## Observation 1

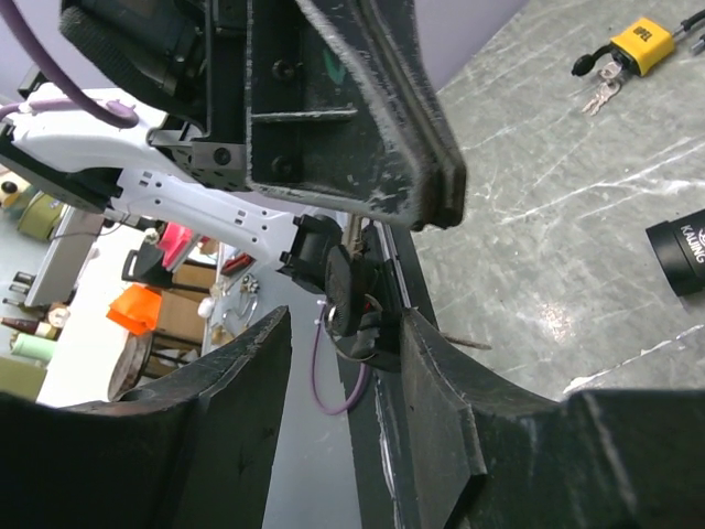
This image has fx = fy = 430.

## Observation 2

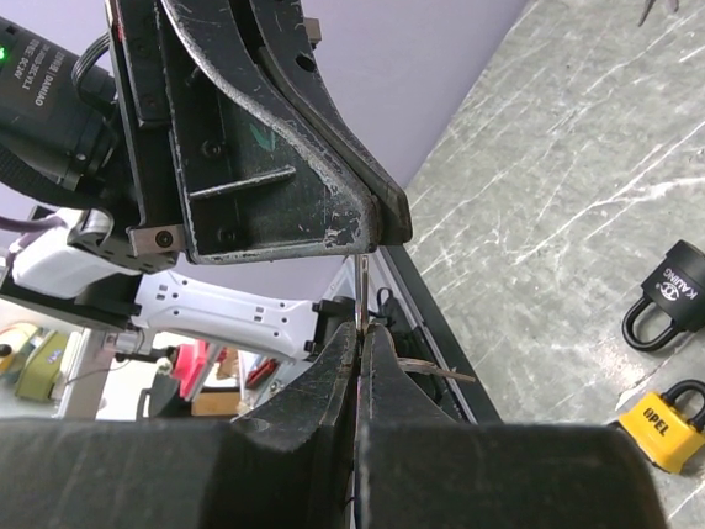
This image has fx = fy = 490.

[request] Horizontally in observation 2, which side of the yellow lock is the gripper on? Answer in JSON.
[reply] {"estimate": "left"}
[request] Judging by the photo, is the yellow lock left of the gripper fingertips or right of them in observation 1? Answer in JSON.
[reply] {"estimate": "right"}
